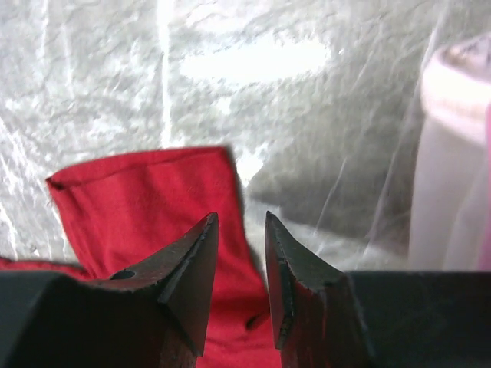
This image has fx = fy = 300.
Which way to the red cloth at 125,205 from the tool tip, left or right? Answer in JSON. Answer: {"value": "left"}
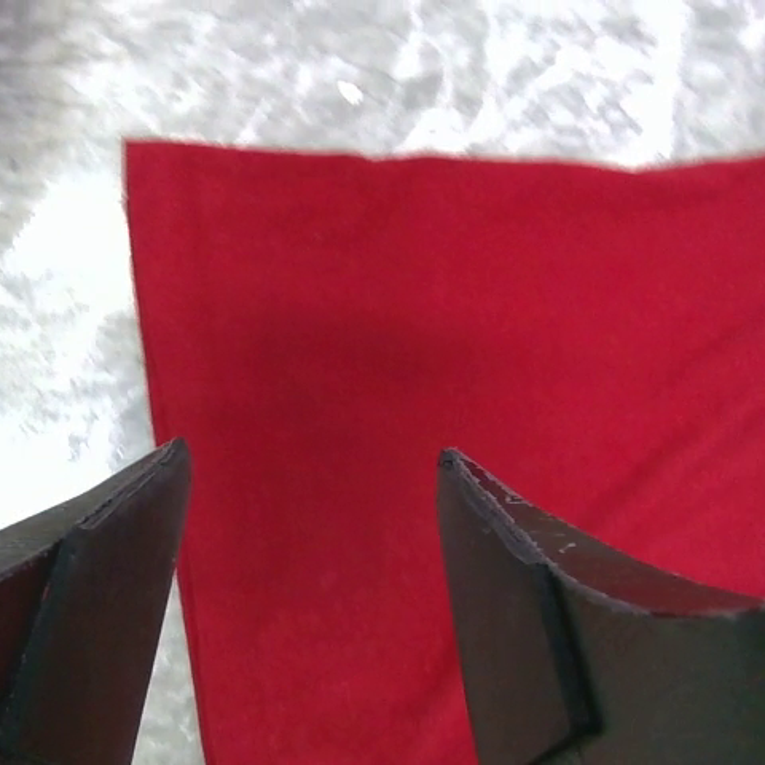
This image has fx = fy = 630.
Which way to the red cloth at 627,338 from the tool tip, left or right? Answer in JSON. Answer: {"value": "right"}
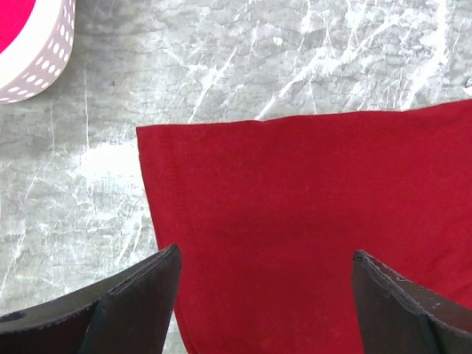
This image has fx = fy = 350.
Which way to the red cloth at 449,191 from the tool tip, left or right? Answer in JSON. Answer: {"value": "right"}
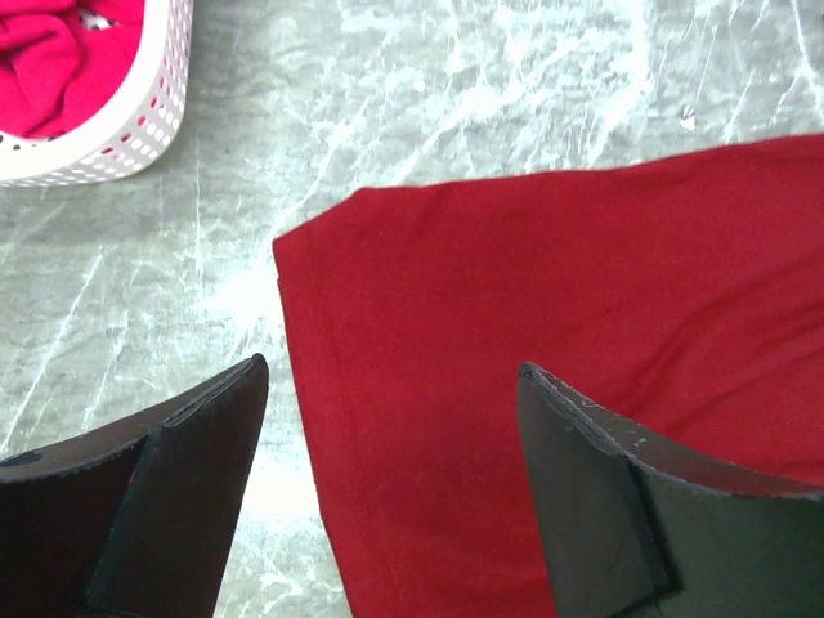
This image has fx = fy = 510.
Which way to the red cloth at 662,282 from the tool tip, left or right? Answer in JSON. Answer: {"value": "right"}
